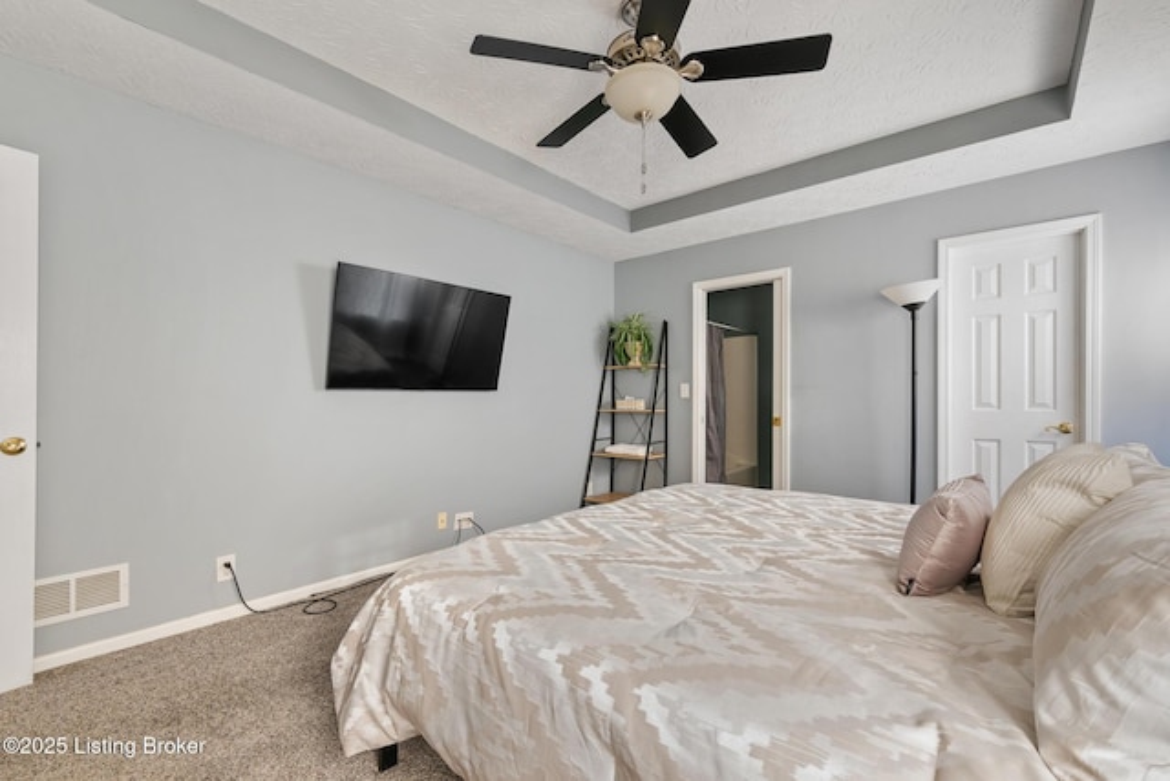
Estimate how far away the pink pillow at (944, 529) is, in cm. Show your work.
Edges: (961, 477), (928, 596)
True span ≈ 31.0 cm
Span in pixels = √((961 - 928)² + (596 - 477)²) = 123 px
Focal length ≈ 510 px
Depth = focal length · true span / span in pixels = 510 · 31.0 / 123 = 128.5 cm
